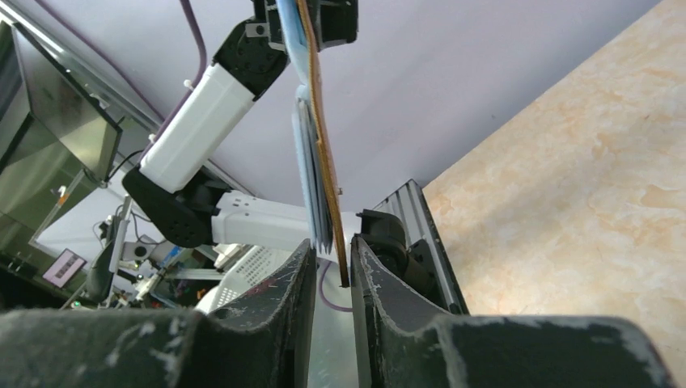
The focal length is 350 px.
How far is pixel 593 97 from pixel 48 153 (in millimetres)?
4696

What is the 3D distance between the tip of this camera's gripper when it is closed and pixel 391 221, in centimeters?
35.0

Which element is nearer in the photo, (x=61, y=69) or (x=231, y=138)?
(x=61, y=69)

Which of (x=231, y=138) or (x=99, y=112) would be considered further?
(x=231, y=138)

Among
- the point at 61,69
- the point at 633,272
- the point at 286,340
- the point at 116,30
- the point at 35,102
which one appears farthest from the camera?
the point at 35,102

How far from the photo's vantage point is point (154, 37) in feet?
2.124

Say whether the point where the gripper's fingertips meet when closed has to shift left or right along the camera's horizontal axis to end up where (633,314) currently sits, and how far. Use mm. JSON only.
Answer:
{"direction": "right", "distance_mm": 272}

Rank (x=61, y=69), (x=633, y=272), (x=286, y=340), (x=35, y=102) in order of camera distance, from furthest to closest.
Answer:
1. (x=35, y=102)
2. (x=61, y=69)
3. (x=633, y=272)
4. (x=286, y=340)

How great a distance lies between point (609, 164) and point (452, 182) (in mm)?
265

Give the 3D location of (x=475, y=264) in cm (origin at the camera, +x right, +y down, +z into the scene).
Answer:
(18.9, 9.8, 49.8)

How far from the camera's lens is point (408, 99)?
0.700m

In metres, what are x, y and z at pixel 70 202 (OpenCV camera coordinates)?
(-2.543, 0.057, 3.227)

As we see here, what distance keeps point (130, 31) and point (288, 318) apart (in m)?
0.762

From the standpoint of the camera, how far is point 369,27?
633 millimetres

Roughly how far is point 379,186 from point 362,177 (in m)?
0.045

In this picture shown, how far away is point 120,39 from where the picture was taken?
0.650 m

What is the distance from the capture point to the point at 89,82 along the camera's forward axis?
668 millimetres

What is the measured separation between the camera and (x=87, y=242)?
127.92 inches

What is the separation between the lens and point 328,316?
685 millimetres

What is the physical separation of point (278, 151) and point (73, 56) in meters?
0.416

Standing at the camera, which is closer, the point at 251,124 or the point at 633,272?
the point at 633,272

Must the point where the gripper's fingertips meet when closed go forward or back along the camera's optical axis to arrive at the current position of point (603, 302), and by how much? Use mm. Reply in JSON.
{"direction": "forward", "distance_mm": 194}

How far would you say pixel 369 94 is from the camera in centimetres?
69.7

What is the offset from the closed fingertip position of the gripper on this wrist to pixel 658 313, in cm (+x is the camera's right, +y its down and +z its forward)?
(28.3, 8.3, 15.7)

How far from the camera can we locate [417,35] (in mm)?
639

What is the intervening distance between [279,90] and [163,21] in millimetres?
239

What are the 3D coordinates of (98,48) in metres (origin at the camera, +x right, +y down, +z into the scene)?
(-0.467, -0.283, 0.659)
